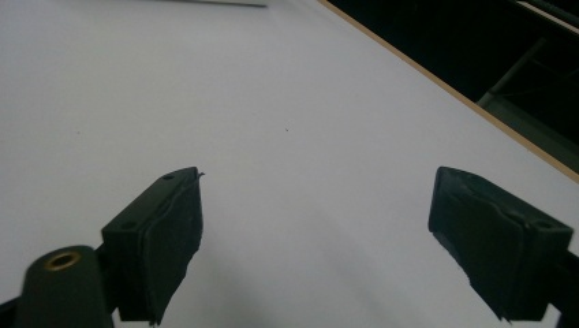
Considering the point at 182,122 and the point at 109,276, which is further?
the point at 182,122

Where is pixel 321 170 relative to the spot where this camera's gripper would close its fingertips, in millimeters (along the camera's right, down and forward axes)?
(14, -2, 99)

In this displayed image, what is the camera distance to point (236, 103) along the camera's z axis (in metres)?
0.232

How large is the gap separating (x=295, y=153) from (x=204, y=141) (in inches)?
2.52

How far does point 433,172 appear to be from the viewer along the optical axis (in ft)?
0.845

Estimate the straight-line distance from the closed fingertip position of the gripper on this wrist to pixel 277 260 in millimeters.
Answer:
61

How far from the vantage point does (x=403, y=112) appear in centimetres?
31.8

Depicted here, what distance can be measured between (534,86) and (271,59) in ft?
5.438

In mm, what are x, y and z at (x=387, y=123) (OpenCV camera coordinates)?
(96, -39, 289)

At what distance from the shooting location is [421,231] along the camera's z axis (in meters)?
0.203

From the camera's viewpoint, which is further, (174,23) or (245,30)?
(245,30)

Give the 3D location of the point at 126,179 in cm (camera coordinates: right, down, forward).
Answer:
(-8.5, 0.8, 15.5)

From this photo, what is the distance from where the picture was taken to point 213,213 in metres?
0.159

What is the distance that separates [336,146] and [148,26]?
0.655 feet

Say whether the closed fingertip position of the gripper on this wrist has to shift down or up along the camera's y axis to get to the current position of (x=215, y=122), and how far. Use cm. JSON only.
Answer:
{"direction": "up", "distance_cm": 3.6}

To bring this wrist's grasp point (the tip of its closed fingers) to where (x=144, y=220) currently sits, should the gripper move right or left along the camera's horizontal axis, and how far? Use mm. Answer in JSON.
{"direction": "left", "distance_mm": 40}

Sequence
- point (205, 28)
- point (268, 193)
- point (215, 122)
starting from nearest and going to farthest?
point (268, 193), point (215, 122), point (205, 28)

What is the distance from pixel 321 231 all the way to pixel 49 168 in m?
0.145

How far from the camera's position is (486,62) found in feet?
5.075

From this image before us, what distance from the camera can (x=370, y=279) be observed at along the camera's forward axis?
0.538 ft

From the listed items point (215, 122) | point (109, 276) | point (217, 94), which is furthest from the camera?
point (217, 94)

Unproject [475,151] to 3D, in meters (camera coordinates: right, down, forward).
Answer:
(0.198, -0.014, 0.313)

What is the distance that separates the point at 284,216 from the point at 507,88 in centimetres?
172.7

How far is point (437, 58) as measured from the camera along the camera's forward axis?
1.753 meters

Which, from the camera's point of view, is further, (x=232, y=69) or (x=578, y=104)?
(x=578, y=104)

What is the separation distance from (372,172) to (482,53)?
1754 millimetres

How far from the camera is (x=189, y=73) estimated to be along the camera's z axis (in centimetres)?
23.8
